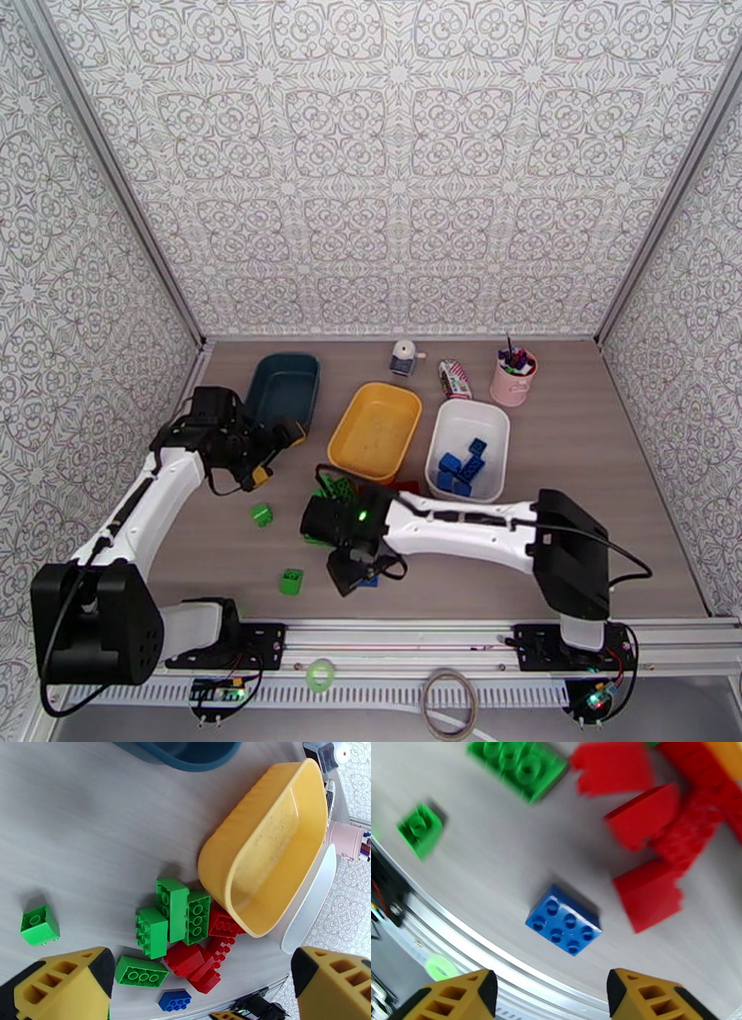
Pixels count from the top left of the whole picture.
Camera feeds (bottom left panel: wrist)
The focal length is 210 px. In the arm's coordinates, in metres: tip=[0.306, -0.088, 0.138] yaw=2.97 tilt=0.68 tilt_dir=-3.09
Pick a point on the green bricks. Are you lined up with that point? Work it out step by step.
Green bricks: pixel (173, 916)
Going straight down, the gripper lands at: (113, 878)
Error right in the image ~ 0.047 m
Error up in the image ~ -0.042 m
Image right, in the arm's axes = (cos(yaw), sin(yaw)) = (cos(2.97), sin(2.97)) = (-0.985, 0.171)
Image up, in the arm's axes = (-sin(yaw), cos(yaw)) = (-0.171, -0.985)
Move = error right * image right + error up * image up = 0.047 * (-0.985, 0.171) + (-0.042) * (-0.171, -0.985) = (-0.039, 0.049) m
Target = tip + move = (0.306, -0.088) + (-0.039, 0.049) = (0.267, -0.039) m
Distance to move = sqrt((-0.039)**2 + 0.049**2) = 0.063 m
Lined up (within 0.02 m)? 0.063 >= 0.02, so no
